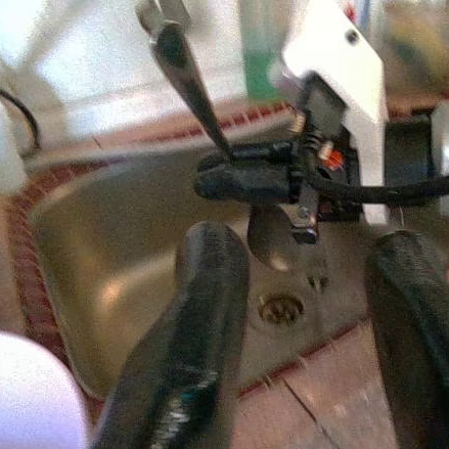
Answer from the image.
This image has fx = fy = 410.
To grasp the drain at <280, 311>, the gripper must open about 5.1cm.
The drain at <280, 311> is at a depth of 46.7cm.
